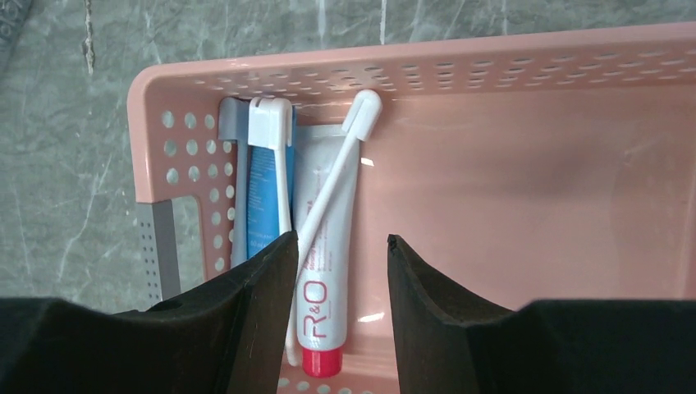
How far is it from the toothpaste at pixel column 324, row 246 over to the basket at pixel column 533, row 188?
about 0.129 m
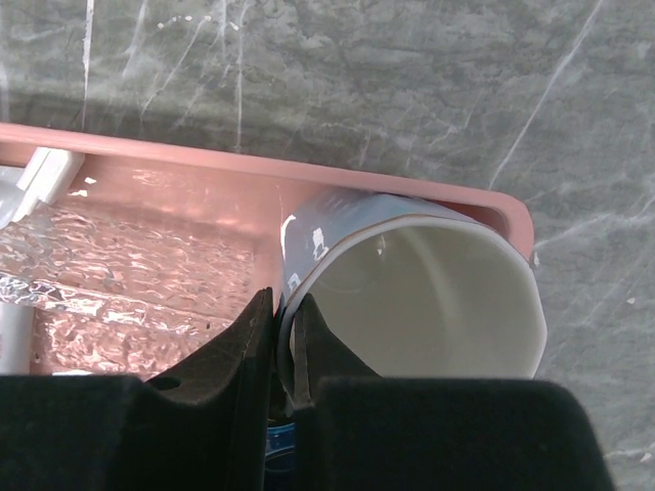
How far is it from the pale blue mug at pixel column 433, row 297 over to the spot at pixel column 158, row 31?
about 0.171 m
